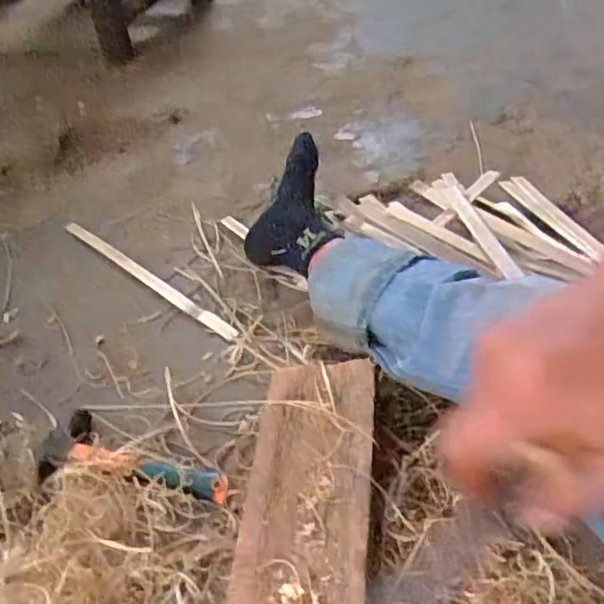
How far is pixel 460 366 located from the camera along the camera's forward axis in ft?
1.868

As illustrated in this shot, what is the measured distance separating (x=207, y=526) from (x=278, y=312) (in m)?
0.301

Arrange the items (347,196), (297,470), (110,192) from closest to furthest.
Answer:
(297,470)
(347,196)
(110,192)

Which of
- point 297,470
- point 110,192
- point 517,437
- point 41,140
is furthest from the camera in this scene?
point 41,140

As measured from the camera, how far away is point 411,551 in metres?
0.551

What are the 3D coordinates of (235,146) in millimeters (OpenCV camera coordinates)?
(-131, -307, 1260)

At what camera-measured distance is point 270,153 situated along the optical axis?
1229 millimetres

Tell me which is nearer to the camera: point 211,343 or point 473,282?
point 473,282

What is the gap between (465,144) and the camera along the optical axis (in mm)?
1122

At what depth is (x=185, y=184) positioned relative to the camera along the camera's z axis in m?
1.085

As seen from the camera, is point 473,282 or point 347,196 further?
point 347,196

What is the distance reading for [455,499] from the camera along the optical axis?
23.29 inches

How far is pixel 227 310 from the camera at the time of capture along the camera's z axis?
2.759ft

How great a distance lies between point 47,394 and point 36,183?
0.535 meters

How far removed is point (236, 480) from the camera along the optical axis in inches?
24.84

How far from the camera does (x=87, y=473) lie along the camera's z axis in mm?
584

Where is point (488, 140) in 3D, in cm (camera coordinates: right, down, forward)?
(29.5, -25.5, 100.9)

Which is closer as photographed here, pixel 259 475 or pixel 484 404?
pixel 484 404

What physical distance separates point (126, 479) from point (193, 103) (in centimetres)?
88.8

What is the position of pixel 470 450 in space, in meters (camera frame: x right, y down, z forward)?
(0.066, 0.059, 0.251)

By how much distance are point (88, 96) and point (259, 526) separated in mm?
1276

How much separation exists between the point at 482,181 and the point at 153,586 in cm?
68.9

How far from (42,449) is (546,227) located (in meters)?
0.700
